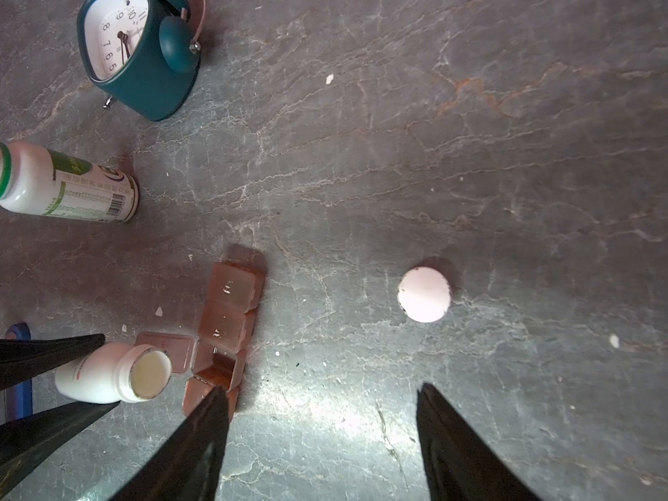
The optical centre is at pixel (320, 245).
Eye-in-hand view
Tell me the x, y and z of the white bottle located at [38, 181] as seen from the camera, in centimetres, with x forward, y left, z up.
20.5, 20.4, 4.2
